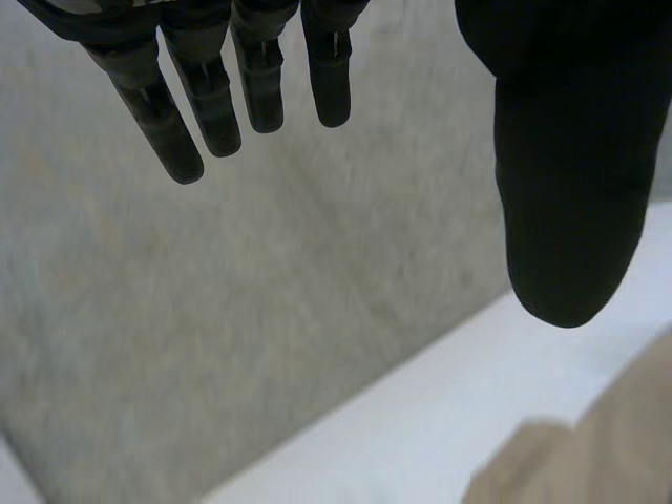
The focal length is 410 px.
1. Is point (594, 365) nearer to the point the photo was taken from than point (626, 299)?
yes
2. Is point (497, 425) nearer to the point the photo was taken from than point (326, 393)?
yes
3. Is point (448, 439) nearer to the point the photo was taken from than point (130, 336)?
yes
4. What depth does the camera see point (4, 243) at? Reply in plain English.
0.615 m from the camera.
